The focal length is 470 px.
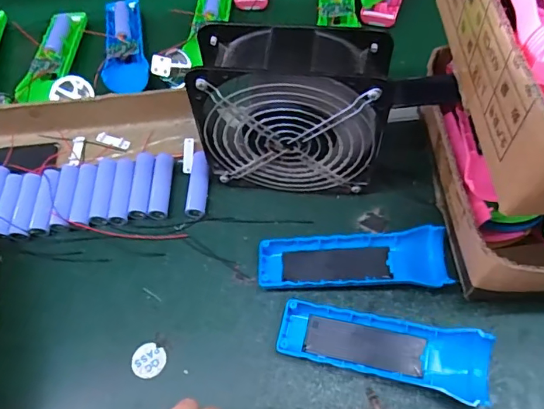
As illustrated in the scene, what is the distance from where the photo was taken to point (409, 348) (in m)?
0.355

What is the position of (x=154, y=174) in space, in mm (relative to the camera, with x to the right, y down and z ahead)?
(-114, -29, 453)

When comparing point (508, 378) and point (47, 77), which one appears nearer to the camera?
point (508, 378)

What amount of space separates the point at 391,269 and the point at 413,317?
0.137ft

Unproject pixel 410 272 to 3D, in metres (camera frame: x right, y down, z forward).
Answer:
(0.115, 0.056, 0.388)

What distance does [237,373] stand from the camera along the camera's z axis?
367mm

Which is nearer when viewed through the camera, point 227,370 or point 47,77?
point 227,370

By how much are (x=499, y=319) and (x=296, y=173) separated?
202 millimetres

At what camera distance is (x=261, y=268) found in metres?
0.398

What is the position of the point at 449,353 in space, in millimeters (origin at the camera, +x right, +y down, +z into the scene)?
(134, 112, 353)

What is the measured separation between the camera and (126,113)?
486mm

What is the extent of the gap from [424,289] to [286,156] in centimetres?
15.9

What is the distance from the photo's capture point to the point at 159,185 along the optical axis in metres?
0.449

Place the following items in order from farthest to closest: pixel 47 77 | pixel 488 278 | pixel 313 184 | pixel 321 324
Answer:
1. pixel 47 77
2. pixel 313 184
3. pixel 321 324
4. pixel 488 278

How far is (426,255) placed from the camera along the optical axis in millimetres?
392

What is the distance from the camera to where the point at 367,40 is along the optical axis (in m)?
0.347

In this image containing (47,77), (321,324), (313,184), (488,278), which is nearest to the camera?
(488,278)

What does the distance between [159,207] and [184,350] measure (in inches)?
5.22

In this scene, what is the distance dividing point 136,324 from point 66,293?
0.233 feet

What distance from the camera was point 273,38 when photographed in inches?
13.28

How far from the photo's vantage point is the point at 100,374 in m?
0.373

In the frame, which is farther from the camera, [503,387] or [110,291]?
[110,291]

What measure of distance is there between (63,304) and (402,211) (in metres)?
0.310
